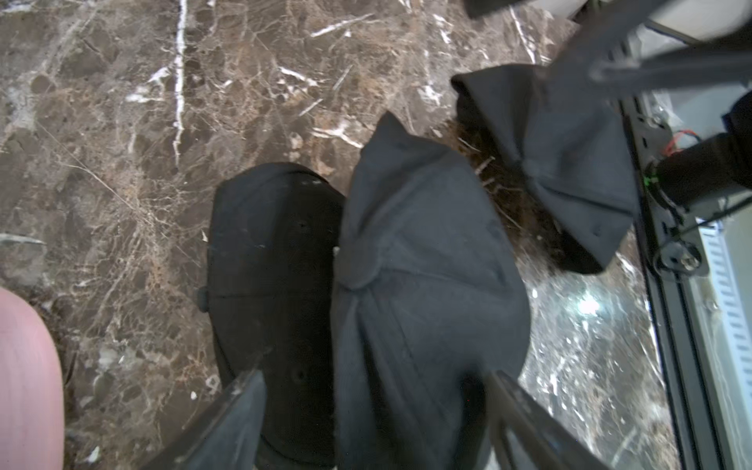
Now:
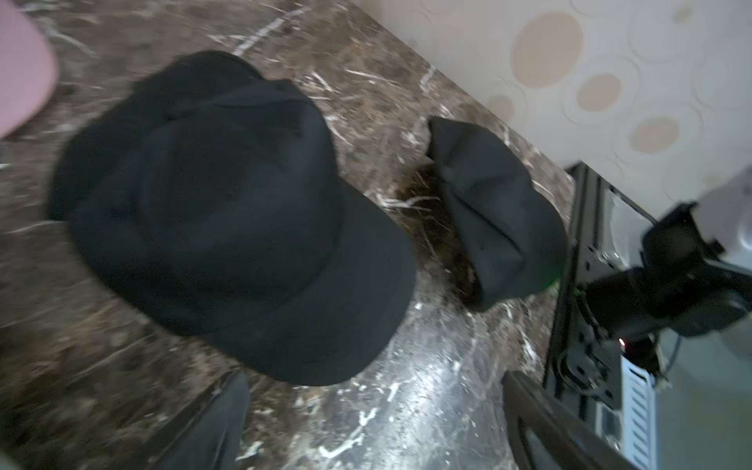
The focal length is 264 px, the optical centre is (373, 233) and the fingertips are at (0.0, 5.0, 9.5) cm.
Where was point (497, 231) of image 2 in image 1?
[604, 207]
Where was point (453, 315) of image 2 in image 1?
[562, 280]
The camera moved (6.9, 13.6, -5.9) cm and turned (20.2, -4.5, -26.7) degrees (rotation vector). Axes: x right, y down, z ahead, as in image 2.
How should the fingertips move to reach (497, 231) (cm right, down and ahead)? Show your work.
Match in image 1: (604, 207)
Lens distortion: small
Corrected for the turn = (604, 207) rotated by (-20.2, 4.5, 26.7) degrees = (633, 436)
Disparity in y = 436 - 231 = 205 px
Pixels from centre = 436 - 233 = 203 px
Depth = (focal length * move down - pixels from centre * move ahead) / disparity = (264 * 13.6 - 203 * (-5.9)) / 205 = (3590.4 - (-1197.7)) / 205 = 4788.1 / 205 = 23.4 cm
Right of the camera = (x - centre x) * depth / focal length = (497 - 373) * 23.4 / 264 = 11.0 cm
Down from the camera = (y - centre y) * depth / focal length = (231 - 233) * 23.4 / 264 = -0.2 cm
Offset = (right, down, depth) - fingertips = (11.0, -0.2, 23.4) - (0.0, 5.0, 9.5) = (11.0, -5.2, 13.9) cm
If I closed now, would that point be between the fingertips? no
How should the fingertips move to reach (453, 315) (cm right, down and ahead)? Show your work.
Match in image 1: (562, 280)
Lens distortion: small
Corrected for the turn = (562, 280) rotated by (-20.2, 4.5, 26.7) degrees = (562, 508)
Disparity in y = 508 - 315 = 193 px
Pixels from centre = 508 - 233 = 275 px
Depth = (focal length * move down - pixels from centre * move ahead) / disparity = (264 * 13.6 - 275 * (-5.9)) / 193 = (3590.4 - (-1622.5)) / 193 = 5212.9 / 193 = 27.0 cm
Right of the camera: about 8.2 cm
Down from the camera: about 7.8 cm
Offset = (right, down, depth) - fingertips = (8.2, 7.8, 27.0) - (0.0, 5.0, 9.5) = (8.2, 2.8, 17.5) cm
If I closed now, would that point be between the fingertips? no
